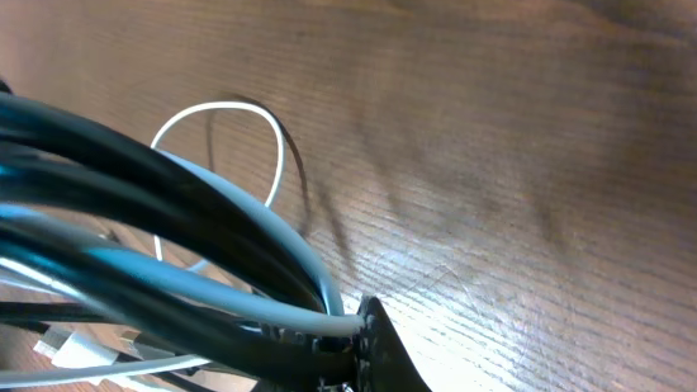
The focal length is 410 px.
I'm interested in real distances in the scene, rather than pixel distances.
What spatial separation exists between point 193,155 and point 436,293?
167 mm

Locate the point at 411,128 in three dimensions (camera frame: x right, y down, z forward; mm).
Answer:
(28, -30, 186)

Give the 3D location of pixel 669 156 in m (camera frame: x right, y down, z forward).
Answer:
(0.108, -0.013, 0.143)

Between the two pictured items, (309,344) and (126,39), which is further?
(126,39)

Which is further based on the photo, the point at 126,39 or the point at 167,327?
the point at 126,39

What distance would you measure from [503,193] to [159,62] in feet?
0.772

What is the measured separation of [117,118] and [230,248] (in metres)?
0.262

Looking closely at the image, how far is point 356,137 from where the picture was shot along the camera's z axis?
0.199 meters

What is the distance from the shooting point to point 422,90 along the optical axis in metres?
0.184

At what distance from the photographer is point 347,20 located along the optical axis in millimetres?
204

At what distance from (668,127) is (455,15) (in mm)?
90

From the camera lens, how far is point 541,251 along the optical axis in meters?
0.159

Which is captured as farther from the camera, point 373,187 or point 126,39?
point 126,39

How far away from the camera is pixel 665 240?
0.142 meters

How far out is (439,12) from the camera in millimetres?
183

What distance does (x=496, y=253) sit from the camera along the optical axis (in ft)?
0.547

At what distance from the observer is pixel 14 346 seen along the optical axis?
348 mm
